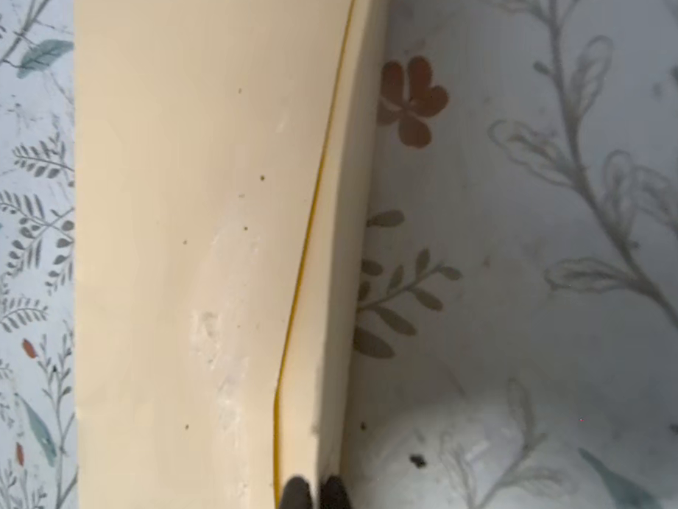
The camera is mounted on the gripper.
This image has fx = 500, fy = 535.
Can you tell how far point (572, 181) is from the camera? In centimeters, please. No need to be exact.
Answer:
~9 centimeters
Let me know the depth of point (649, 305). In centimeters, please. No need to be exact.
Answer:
~9 centimeters
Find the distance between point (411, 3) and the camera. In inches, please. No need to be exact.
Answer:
~4 inches
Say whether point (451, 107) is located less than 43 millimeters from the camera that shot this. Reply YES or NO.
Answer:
NO
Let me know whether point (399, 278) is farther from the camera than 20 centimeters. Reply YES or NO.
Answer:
NO
